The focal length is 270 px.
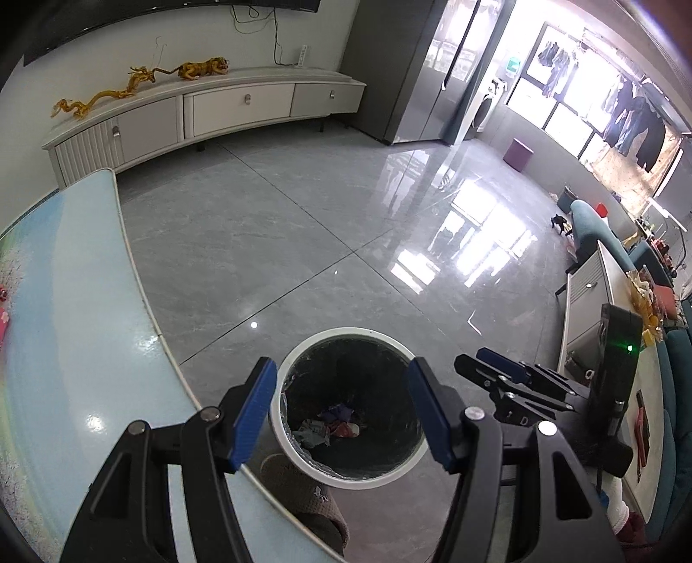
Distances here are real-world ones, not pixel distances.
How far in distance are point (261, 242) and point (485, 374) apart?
79.2 cm

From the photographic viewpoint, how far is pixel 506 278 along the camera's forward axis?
1.094m

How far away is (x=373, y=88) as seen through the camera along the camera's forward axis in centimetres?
138.8

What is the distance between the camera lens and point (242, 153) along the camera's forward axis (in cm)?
116.0

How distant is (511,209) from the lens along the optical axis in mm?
1659

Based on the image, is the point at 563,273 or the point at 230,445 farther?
the point at 563,273

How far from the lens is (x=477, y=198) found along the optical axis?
5.064 ft

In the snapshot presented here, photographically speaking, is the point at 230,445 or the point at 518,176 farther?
the point at 518,176

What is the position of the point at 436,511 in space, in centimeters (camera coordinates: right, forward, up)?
(23.7, 46.9, -55.1)

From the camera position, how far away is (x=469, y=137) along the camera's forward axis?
2649 mm

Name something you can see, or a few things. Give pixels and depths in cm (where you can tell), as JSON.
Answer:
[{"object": "white TV cabinet", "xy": [216, 113], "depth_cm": 92.1}, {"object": "light blue table", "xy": [65, 347]}, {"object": "teal sofa", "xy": [593, 225]}, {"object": "round white trash bin", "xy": [303, 464], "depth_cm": 28.3}]

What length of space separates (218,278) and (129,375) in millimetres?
642

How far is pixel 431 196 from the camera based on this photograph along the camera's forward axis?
1.337m

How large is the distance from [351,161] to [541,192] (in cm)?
277.6

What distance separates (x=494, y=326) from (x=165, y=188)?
4.792ft

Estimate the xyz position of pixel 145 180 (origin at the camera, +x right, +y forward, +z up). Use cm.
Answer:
(-91.1, 90.0, 51.9)

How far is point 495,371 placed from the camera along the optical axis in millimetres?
180

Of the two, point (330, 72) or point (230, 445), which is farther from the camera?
point (330, 72)
